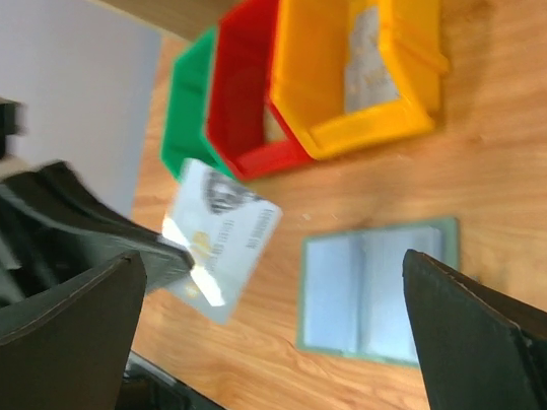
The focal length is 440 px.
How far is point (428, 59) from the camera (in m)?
0.306
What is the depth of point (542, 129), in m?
0.266
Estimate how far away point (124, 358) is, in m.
0.129
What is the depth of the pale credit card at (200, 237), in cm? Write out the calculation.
Actual size ≈ 5.6 cm
Opposite edges: (164, 219), (255, 265)
Size in the image = √((255 - 164)² + (265 - 219)²) = 102 px
Depth = focal length × actual size / size in the image = 440 × 5.6 / 102 = 24.2 cm
